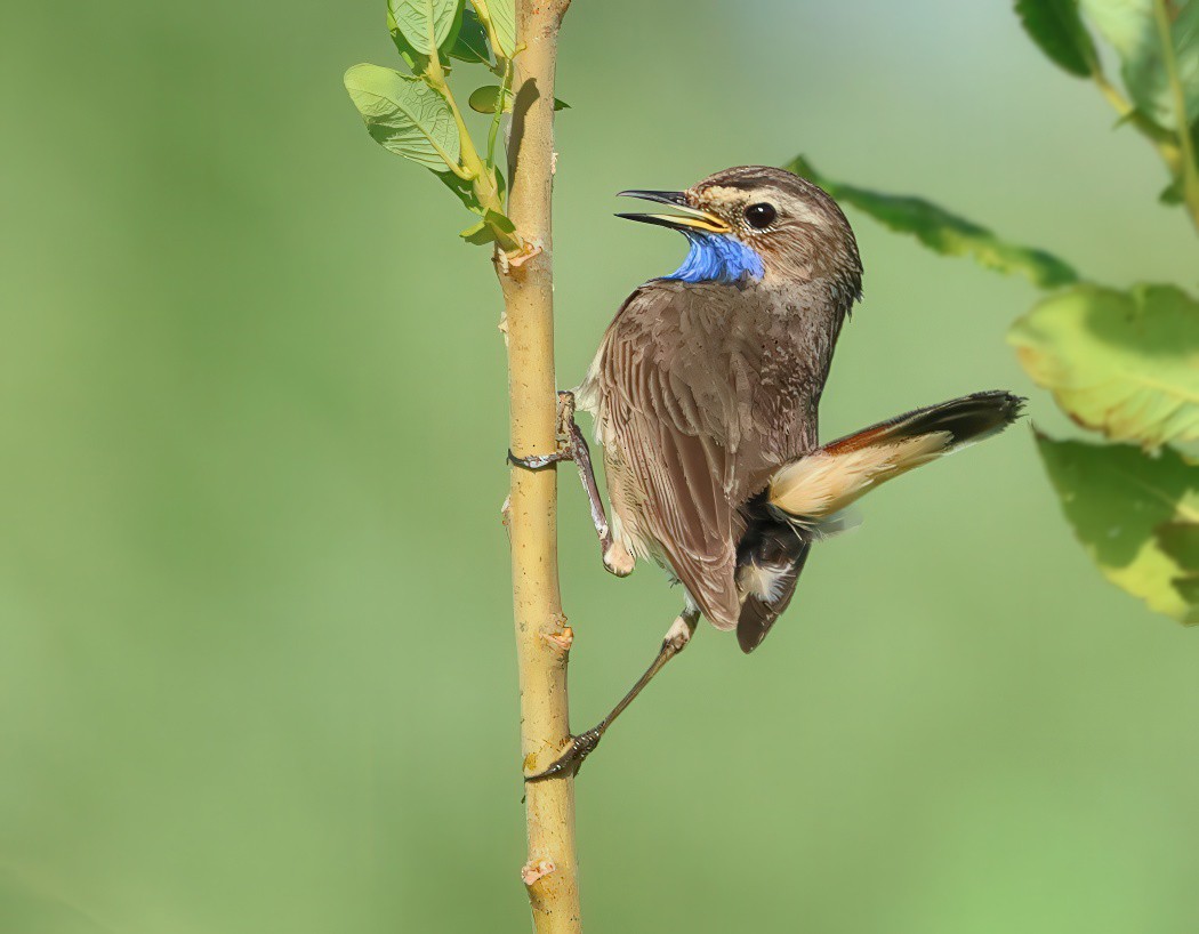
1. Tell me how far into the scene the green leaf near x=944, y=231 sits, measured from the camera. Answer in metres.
0.273
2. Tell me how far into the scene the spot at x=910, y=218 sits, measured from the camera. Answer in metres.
0.278
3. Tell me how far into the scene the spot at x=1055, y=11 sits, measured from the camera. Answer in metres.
0.265
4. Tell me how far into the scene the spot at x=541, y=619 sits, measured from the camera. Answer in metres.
0.345
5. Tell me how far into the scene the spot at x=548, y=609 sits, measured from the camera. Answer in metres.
0.345
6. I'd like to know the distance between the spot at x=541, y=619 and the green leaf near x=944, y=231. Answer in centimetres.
11.2
